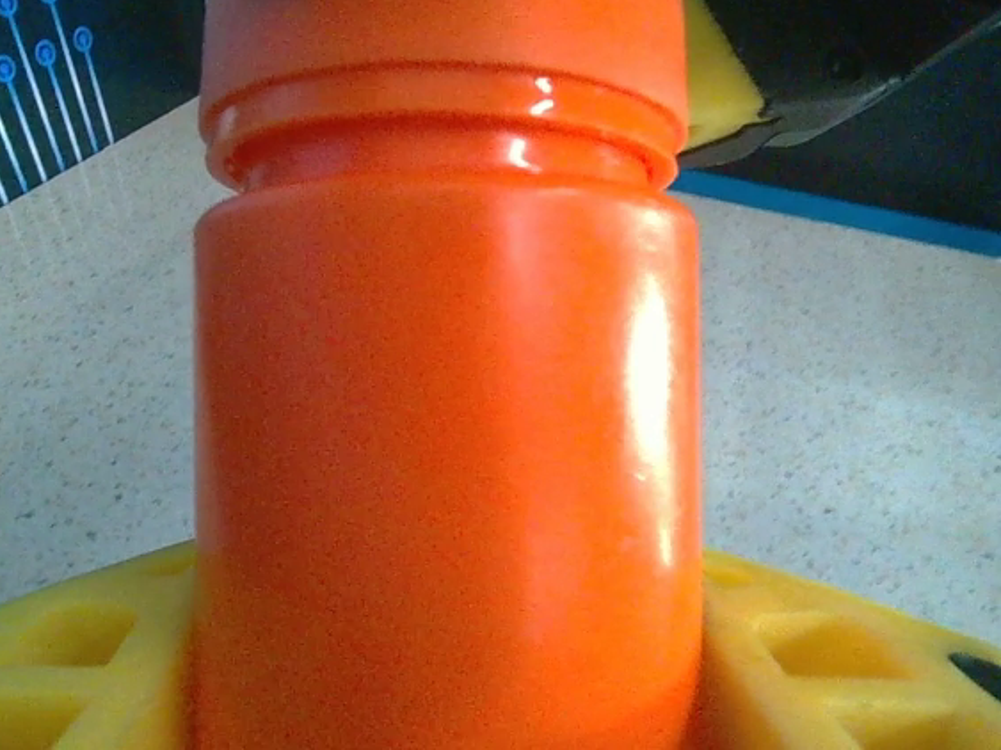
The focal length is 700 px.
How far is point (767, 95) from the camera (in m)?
0.099
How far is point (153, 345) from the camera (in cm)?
38.7
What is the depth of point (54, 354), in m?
0.378
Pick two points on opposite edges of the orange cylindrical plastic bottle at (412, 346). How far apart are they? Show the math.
Physical size ≈ 4.5 cm
Edge pixels: (198, 346), (697, 346)
Apparent size = 697 - 198 = 499 px
